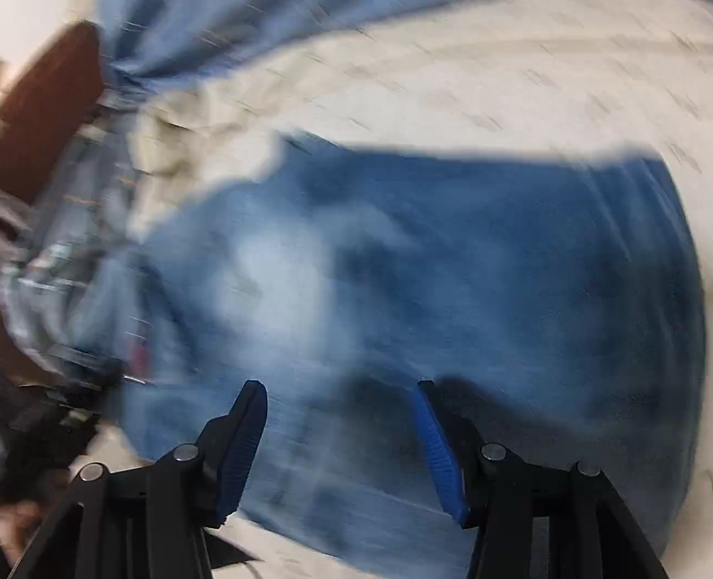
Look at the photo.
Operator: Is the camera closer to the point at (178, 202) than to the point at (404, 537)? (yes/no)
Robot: no
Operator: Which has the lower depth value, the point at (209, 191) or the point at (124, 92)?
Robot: the point at (209, 191)
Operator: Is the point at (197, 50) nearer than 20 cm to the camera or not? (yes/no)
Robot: no
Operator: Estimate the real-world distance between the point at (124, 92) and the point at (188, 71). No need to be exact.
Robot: 19 cm
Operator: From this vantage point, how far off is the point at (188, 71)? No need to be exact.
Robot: 41 cm
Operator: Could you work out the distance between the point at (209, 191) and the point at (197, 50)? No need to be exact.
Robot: 33 cm
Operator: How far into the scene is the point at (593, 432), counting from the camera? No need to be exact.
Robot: 9 cm
